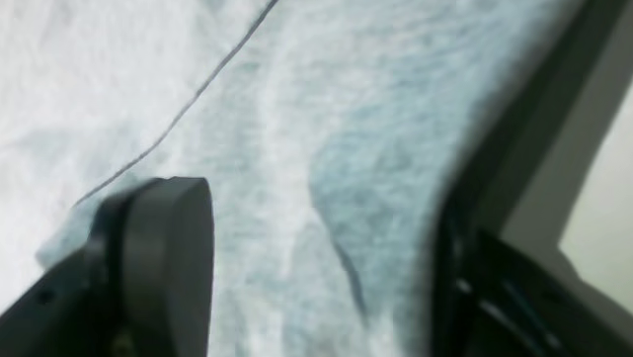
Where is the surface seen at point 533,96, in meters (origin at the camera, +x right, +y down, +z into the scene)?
(0.037, -0.014, 0.093)

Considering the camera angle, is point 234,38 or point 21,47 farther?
point 21,47

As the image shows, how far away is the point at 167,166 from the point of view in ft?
0.564

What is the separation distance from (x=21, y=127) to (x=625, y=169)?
0.243 metres

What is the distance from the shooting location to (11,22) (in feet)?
0.850

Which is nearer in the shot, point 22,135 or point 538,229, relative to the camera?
point 538,229

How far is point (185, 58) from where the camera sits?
0.170 m

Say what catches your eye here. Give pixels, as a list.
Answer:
- sleeve fabric [309,189]

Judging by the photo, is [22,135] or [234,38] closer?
[234,38]

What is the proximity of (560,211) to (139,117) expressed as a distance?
0.140 metres

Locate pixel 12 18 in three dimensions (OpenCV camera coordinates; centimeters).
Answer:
(-13.7, -7.1, 25.9)

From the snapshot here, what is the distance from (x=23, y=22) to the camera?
9.87 inches

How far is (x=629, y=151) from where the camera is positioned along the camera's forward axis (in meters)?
0.090

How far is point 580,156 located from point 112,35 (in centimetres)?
16.5

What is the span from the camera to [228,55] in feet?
0.513

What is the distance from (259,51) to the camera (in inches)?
5.78

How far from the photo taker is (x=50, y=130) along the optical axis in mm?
229
